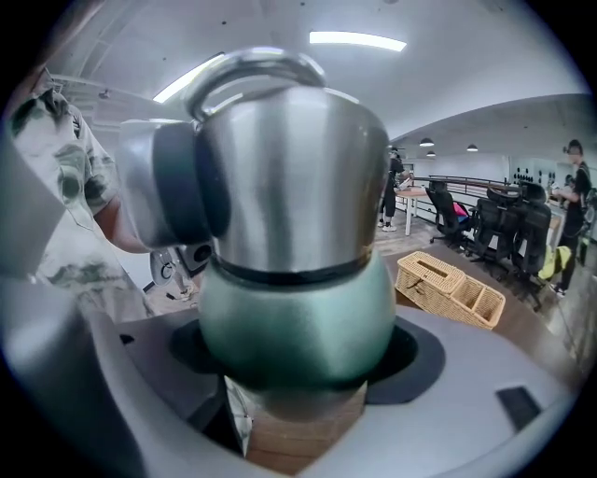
line length pixel 426,276 to pixel 291,279 (centimetres): 42
z offset pixel 412,270 from pixel 291,279 (centimetres): 27
pixel 417,264 distance from viewpoint (centimetres): 35
